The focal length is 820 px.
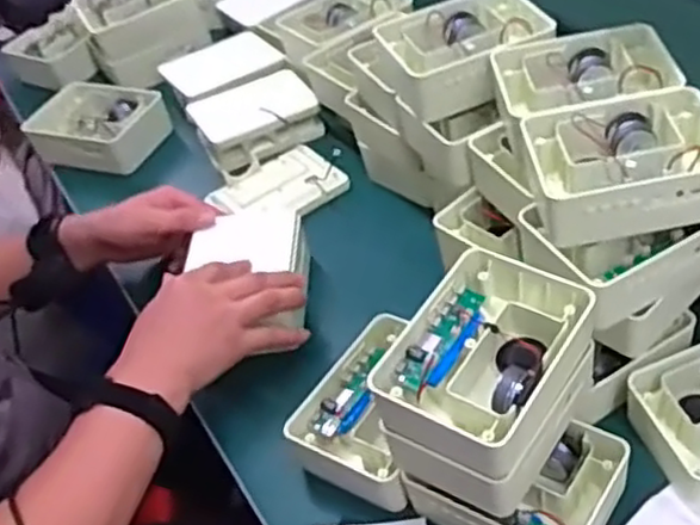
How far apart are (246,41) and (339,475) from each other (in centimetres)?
66.8

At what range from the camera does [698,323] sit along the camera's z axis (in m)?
0.636

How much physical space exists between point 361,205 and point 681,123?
40.1 centimetres

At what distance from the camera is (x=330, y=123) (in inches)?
39.97

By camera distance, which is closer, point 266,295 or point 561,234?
point 561,234

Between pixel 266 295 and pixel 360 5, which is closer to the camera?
pixel 266 295

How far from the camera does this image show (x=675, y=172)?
55.8 centimetres

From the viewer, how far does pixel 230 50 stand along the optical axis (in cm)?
111.4

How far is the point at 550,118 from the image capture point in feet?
2.026

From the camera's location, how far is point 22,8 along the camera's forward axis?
633mm

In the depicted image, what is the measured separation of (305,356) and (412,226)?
24.2 cm

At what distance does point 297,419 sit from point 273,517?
80 millimetres

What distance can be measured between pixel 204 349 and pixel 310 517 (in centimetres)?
15.7

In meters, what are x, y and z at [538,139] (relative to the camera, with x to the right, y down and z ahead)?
(0.147, -0.095, 0.622)

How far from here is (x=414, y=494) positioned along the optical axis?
593mm

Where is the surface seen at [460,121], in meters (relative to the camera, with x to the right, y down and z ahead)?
(0.105, -0.129, 0.753)

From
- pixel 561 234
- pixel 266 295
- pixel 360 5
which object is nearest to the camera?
pixel 561 234

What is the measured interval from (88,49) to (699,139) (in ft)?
2.867

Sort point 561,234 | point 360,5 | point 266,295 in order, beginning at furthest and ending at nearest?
point 360,5
point 266,295
point 561,234

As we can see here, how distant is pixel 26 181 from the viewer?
140.6cm

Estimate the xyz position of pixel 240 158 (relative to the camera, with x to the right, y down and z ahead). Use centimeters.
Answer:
(-11.9, -11.7, 97.6)

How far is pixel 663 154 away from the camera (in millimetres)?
576
